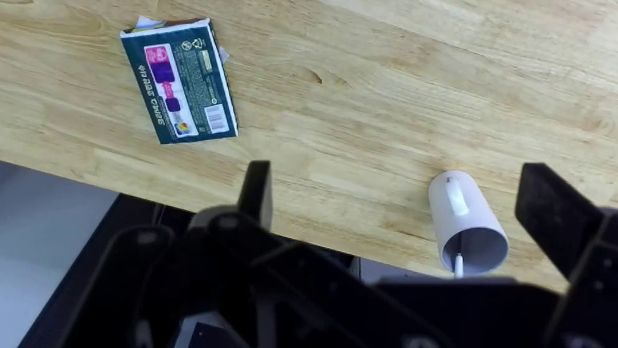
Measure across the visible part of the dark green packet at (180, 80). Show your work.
Real size ≈ 11.3 cm
Edge pixels: (142, 95), (223, 64)
Apparent size = √((223 − 142)² + (95 − 64)²) = 87 px
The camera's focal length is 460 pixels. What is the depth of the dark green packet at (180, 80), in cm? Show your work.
Distance from the camera = focal length × real size ÷ apparent size = 460 × 11.3 ÷ 87 = 59.7 cm
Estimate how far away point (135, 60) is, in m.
0.562
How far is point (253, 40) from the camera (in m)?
0.576
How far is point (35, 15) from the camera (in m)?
0.572
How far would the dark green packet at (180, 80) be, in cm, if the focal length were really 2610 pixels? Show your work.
Distance from the camera = focal length × real size ÷ apparent size = 2610 × 11.3 ÷ 87 = 339.0 cm
